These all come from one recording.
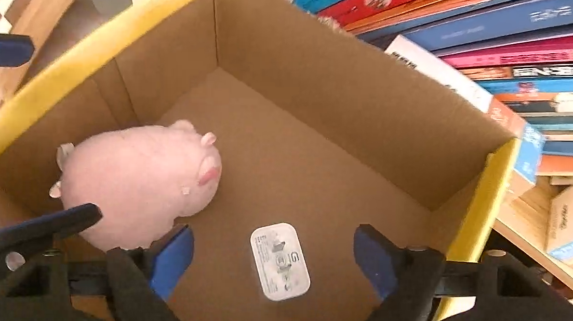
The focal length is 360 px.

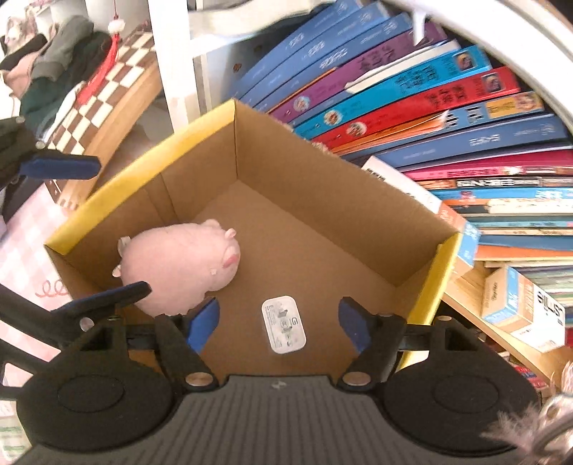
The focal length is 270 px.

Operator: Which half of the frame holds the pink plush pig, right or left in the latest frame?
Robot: left
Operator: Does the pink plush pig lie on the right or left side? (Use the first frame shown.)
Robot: left
